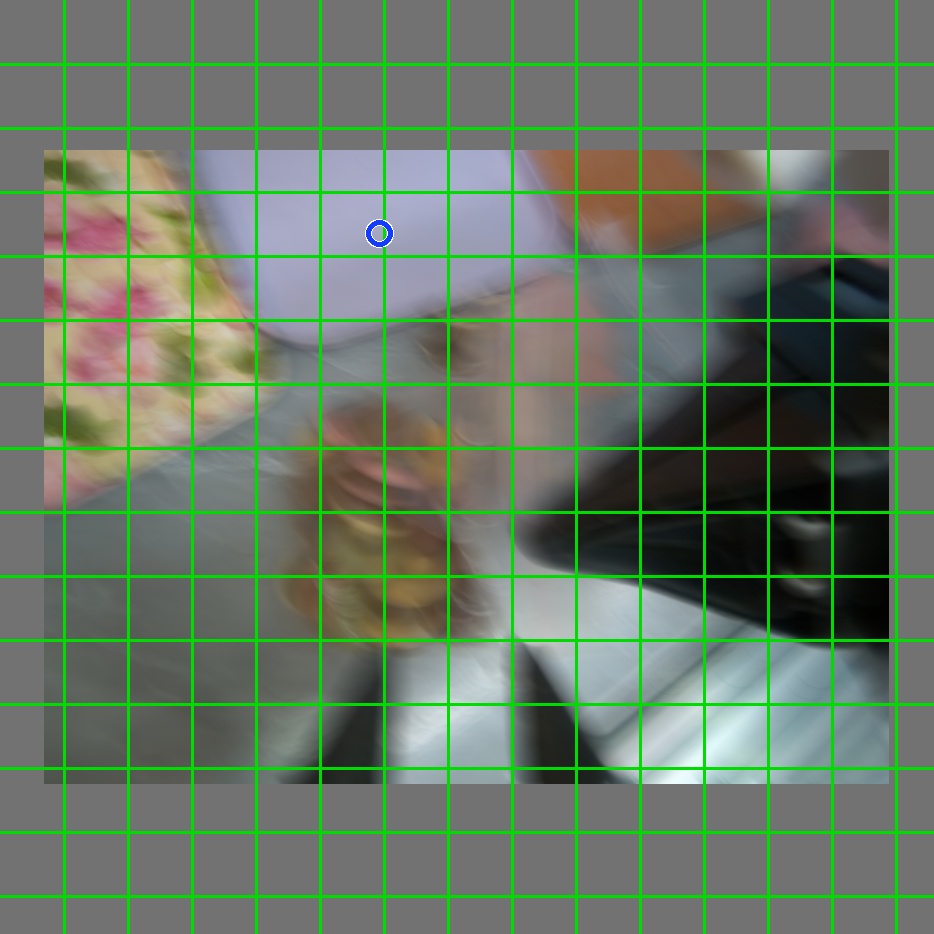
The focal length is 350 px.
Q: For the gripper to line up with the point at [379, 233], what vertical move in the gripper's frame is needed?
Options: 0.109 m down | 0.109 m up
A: 0.109 m up
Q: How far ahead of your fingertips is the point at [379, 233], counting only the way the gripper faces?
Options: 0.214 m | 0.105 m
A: 0.214 m
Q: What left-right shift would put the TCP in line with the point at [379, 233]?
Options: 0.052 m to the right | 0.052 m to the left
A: 0.052 m to the left
